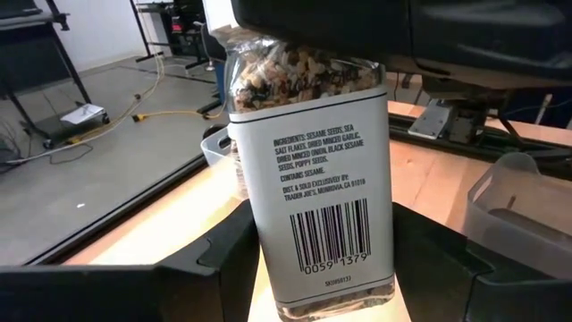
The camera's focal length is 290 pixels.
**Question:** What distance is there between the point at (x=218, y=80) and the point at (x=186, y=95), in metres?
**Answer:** 0.896 m

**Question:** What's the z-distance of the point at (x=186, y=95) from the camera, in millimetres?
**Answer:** 3832 mm

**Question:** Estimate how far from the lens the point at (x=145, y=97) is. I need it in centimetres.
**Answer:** 385.2 cm

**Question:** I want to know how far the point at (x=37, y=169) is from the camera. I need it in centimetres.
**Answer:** 249.4 cm

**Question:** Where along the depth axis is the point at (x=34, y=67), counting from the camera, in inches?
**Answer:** 122.1 in

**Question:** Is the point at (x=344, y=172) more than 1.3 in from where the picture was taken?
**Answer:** yes

